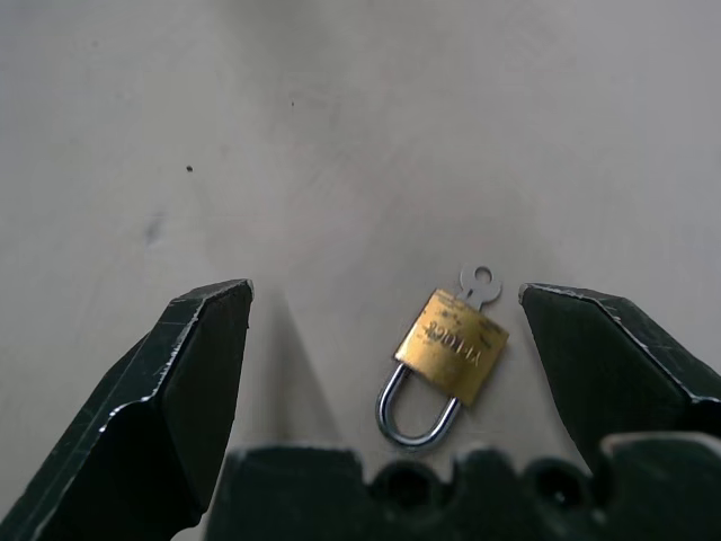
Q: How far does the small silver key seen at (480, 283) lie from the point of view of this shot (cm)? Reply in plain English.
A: Around 12.3 cm.
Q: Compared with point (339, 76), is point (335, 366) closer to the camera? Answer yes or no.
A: Yes.
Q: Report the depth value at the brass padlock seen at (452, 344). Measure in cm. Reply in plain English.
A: It's roughly 11.5 cm from the lens.
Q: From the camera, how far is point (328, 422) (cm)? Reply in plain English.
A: Around 10.9 cm.
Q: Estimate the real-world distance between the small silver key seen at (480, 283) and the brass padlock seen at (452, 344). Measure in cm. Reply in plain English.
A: About 2.0 cm.
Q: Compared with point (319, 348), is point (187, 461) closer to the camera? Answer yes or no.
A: Yes.
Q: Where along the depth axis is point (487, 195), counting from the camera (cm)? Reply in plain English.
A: I'd estimate 13.4 cm.
